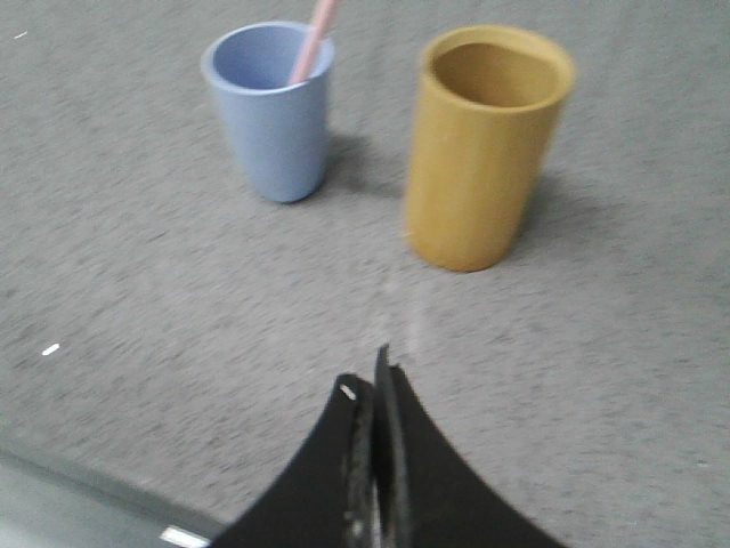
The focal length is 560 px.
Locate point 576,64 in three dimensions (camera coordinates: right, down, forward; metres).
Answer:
(0.205, -0.186, 0.538)

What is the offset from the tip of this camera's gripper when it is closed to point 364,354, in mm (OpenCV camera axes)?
(-1, 26, 228)

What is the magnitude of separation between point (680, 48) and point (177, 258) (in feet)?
1.675

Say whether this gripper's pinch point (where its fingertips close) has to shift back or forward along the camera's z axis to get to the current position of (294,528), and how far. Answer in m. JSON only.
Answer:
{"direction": "back", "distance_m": 0.052}

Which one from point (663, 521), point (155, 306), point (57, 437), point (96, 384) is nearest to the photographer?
point (663, 521)

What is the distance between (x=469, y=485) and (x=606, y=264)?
0.350m

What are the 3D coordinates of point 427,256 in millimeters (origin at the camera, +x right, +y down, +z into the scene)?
(45, -3, 382)

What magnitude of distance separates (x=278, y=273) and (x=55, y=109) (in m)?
0.285

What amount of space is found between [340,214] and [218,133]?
14.4 centimetres

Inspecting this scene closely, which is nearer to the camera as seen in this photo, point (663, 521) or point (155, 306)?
point (663, 521)

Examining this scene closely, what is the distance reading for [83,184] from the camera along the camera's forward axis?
44.3cm

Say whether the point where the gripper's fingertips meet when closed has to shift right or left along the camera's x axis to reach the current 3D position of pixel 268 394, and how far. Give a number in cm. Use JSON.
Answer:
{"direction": "left", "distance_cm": 5.7}

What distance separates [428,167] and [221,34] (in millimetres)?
358

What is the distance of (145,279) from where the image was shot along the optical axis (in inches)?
15.05

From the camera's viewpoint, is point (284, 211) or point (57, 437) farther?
point (284, 211)

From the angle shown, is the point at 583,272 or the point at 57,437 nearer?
the point at 57,437

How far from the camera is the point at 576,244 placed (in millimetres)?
398

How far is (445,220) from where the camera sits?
349 millimetres

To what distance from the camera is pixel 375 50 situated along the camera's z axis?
0.558 m

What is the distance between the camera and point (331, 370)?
33.7 centimetres

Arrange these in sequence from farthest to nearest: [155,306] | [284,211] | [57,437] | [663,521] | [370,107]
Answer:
[370,107] > [284,211] > [155,306] > [57,437] > [663,521]

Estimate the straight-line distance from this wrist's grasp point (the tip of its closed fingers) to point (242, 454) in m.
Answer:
0.214

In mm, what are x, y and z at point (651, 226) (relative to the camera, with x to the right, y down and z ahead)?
(209, -25, 408)

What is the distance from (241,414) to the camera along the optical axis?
321 mm

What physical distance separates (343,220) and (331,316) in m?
0.084

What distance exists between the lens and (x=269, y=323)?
359mm

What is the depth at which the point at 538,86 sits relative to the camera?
32.9 cm
